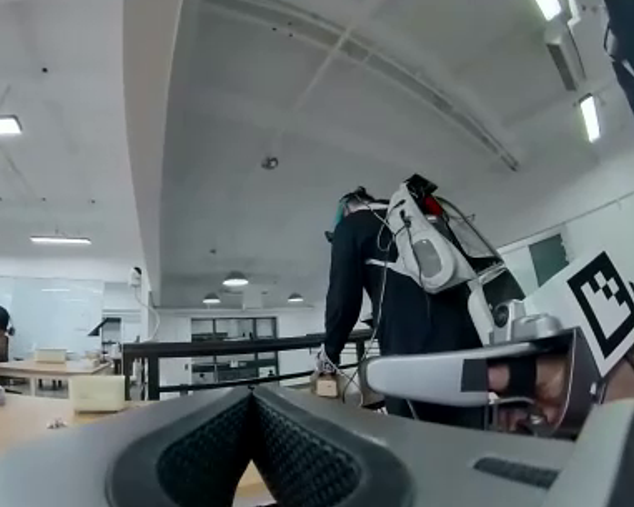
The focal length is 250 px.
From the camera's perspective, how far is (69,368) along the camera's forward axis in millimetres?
1304

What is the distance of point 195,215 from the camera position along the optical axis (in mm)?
4356

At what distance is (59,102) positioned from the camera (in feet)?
5.415

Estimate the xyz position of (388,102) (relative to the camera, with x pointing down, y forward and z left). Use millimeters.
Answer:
(-1837, 2914, -946)

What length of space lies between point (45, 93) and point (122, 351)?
310.8 cm

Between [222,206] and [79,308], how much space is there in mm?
3875

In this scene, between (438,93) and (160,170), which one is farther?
(438,93)

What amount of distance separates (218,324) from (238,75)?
17.899 ft

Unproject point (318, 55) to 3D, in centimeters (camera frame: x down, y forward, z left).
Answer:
(-197.4, 220.5, -11.9)

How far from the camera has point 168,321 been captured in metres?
5.590

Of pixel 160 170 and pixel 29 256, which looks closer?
pixel 160 170

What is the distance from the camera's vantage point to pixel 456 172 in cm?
458.6

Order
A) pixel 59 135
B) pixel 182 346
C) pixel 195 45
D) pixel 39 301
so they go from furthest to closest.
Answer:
1. pixel 39 301
2. pixel 59 135
3. pixel 195 45
4. pixel 182 346

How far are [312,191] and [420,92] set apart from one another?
7.736 feet

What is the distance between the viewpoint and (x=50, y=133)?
1.934 metres

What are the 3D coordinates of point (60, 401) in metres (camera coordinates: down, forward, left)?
(0.621, 0.576, 1.004)

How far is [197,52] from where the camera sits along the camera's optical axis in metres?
1.825

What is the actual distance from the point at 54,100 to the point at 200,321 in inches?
219.66

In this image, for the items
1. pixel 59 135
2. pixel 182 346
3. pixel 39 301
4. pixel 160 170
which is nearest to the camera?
pixel 182 346

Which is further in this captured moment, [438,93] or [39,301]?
[39,301]

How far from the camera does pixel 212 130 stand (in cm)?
275.7

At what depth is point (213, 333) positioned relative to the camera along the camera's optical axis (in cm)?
575.7

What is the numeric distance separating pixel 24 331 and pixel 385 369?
652.1 centimetres
